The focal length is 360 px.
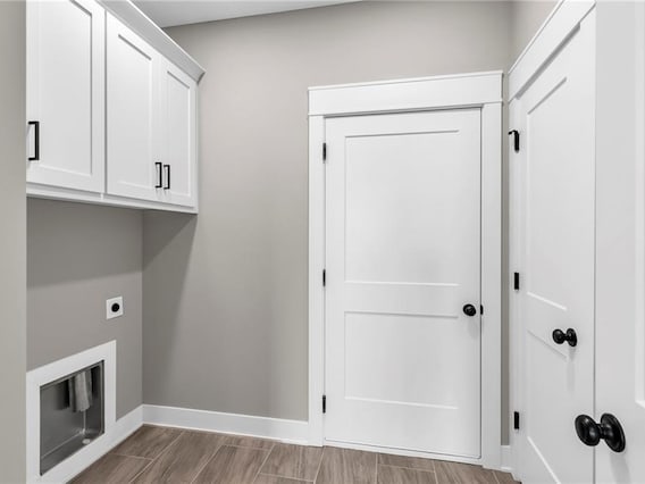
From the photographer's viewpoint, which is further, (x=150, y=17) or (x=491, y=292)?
(x=150, y=17)

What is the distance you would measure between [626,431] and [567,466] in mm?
867

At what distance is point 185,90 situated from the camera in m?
2.30

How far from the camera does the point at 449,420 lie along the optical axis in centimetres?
209

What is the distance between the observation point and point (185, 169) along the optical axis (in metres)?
2.30

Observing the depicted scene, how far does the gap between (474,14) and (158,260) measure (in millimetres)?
2467

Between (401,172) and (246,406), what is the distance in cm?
178

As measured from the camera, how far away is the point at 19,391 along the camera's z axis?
50cm

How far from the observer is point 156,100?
2025 mm

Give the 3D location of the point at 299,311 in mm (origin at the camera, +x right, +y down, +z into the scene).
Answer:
(-145, 439, 2291)

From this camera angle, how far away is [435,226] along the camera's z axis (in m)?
2.10

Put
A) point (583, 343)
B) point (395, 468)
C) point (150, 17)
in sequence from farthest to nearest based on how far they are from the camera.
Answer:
point (150, 17) > point (395, 468) > point (583, 343)

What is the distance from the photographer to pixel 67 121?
149 centimetres

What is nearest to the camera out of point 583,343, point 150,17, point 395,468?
point 583,343

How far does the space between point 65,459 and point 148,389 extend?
63 centimetres

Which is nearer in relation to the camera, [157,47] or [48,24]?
[48,24]

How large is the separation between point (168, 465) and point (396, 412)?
52.3 inches

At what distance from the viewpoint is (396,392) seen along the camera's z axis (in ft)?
7.08

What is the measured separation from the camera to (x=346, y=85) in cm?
218

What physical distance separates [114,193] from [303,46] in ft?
4.69

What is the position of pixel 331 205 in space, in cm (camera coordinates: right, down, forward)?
(5, -23, 224)

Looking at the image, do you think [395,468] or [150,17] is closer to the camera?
[395,468]

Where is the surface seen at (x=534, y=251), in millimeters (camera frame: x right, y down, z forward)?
(987, 45, 1682)
